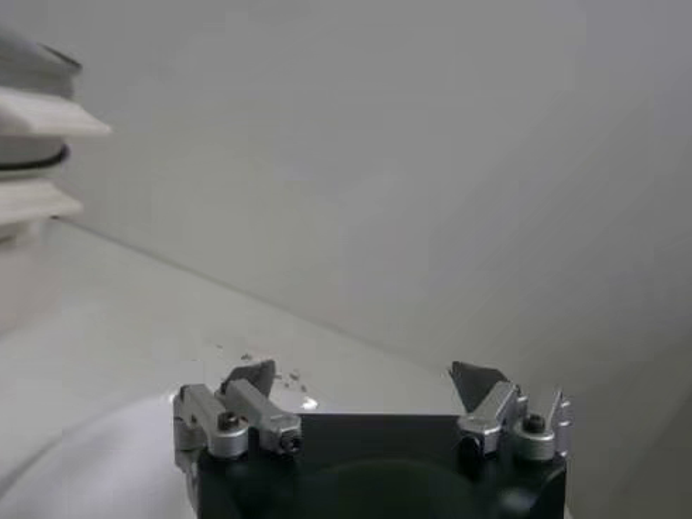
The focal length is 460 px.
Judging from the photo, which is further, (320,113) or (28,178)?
(320,113)

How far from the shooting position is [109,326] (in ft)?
1.451

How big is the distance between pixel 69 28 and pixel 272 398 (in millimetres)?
522

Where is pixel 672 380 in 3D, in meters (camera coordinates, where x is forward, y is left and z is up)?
(0.582, -0.415, -0.153)

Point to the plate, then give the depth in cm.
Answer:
(99, 466), 27.5 cm

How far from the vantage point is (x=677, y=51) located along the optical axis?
496mm

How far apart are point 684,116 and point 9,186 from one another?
64.1cm

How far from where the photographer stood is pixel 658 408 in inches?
23.37

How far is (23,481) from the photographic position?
0.242 meters

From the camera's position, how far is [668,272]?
55.2cm

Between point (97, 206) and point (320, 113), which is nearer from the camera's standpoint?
point (320, 113)

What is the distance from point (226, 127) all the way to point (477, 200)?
12.78 inches

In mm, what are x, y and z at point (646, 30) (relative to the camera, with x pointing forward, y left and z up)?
(496, -323, 247)

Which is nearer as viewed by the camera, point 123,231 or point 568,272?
point 568,272

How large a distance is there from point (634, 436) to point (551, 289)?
234 mm

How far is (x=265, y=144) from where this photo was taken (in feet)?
1.896

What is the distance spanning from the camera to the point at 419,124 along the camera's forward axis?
1.804 feet

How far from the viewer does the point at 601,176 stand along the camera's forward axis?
537 millimetres
